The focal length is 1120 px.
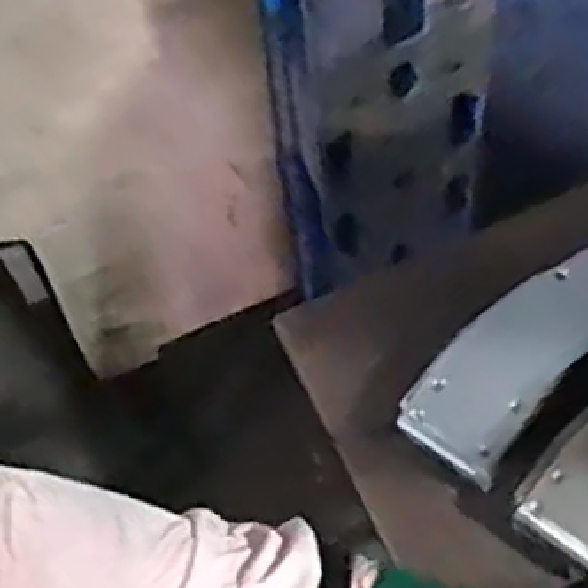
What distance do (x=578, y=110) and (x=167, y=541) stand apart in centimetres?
87.1

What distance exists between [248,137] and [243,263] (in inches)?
7.73

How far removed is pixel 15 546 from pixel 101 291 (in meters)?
0.867

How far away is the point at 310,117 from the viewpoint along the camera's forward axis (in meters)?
0.906

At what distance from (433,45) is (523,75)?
313 millimetres

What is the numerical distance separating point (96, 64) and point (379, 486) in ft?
1.599

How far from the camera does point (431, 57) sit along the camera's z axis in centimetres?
82.1

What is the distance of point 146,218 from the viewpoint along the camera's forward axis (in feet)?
3.748

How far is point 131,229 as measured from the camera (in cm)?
114.9

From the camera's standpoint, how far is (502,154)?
1.178 m

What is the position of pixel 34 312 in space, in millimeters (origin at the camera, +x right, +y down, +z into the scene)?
(-344, 27, 1537)

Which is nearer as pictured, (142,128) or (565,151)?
(142,128)

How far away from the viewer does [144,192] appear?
43.96 inches

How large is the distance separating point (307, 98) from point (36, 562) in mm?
574

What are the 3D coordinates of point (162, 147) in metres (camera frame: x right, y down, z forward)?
(-0.122, -0.135, 1.087)

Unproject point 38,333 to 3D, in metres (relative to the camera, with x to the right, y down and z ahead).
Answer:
(-0.347, 0.057, 1.571)

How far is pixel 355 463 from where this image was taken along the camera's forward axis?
0.687 meters

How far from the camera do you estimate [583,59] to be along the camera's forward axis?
1.100 meters

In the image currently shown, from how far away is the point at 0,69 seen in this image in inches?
37.23

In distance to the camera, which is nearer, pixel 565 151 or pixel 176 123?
pixel 176 123
